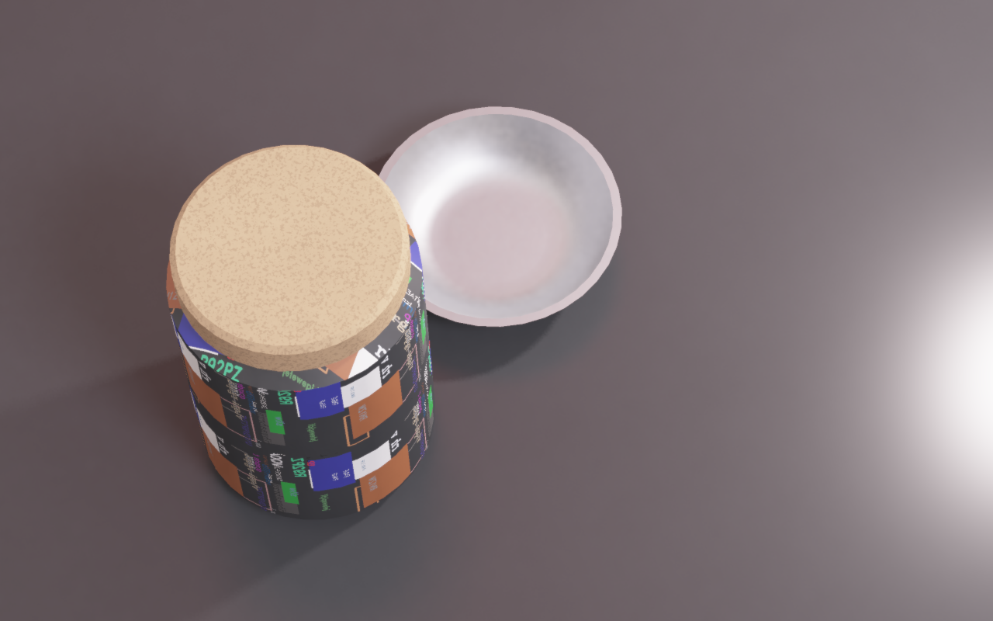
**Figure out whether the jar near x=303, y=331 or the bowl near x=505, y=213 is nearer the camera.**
the jar

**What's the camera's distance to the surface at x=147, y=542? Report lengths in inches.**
around 39.4 inches

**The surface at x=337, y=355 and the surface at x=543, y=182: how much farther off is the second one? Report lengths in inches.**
around 6.0 inches

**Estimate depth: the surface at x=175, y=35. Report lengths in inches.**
around 43.0 inches

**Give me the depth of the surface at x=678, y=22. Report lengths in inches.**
around 42.9 inches

